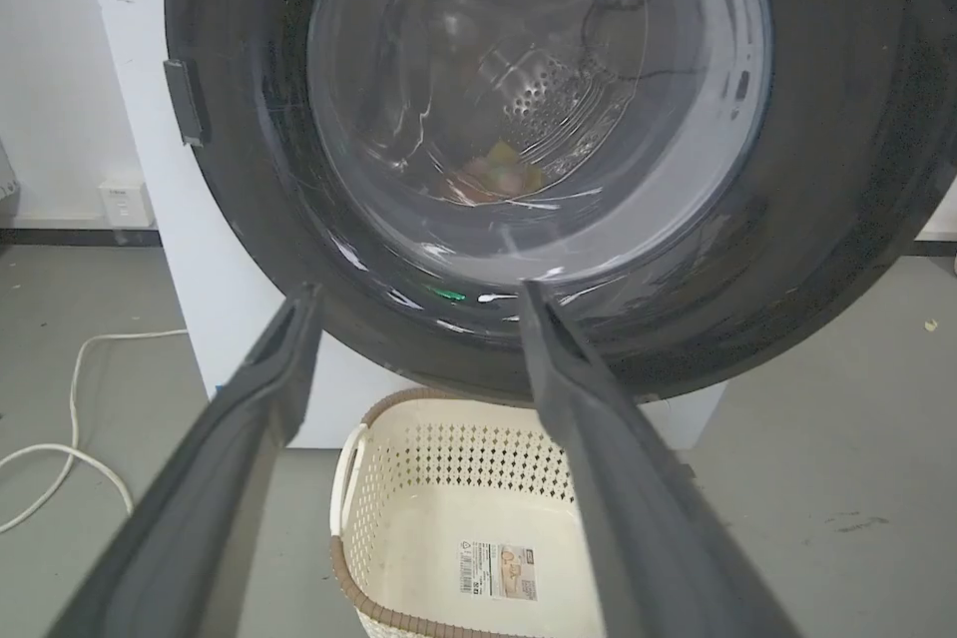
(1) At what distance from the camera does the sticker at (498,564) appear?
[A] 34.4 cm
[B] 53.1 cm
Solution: B
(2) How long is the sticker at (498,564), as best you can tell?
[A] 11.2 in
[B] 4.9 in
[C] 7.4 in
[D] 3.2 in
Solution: D
